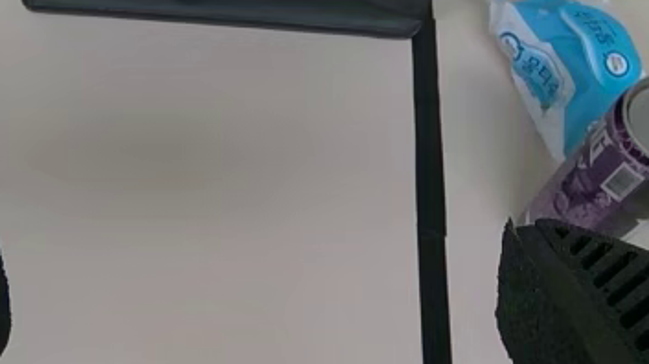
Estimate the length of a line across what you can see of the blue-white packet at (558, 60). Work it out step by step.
True size ≈ 8.0 cm
Edges: (514, 83), (624, 28)
Size in pixels = √((624 − 514)² + (83 − 28)²) = 123 px
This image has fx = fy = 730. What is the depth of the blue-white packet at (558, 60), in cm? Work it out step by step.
Depth = focal length × true size ÷ size in pixels = 730 × 8.0 ÷ 123 = 47.5 cm
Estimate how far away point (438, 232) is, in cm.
47.0
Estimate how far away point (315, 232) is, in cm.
46.3
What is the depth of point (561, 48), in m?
0.476
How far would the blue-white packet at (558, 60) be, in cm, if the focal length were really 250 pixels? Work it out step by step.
Depth = focal length × true size ÷ size in pixels = 250 × 8.0 ÷ 123 = 16.3 cm
